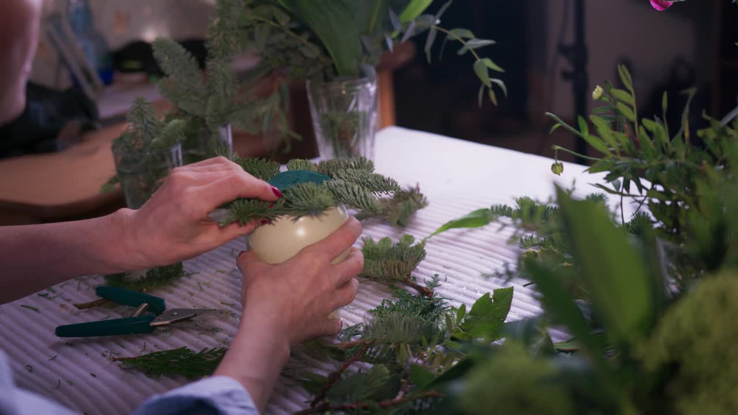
At what distance from the camera does the glass vase at (344,117) appear, in cm? Leave out the unit.
138.4
The pruning shears at (134,321): how long, in cm? Leave out the unit.
18.4
How wide does the pruning shears at (134,321) measure, in cm? Leave out the unit.
4.9
What is the direct line distance between the glass vase at (344,117) and the pine needle sprig at (176,362), in cm? Leave out the unit.
61.3
Please check if the glass vase at (344,117)'s width goes beyond 20 centimeters. True or false?
False
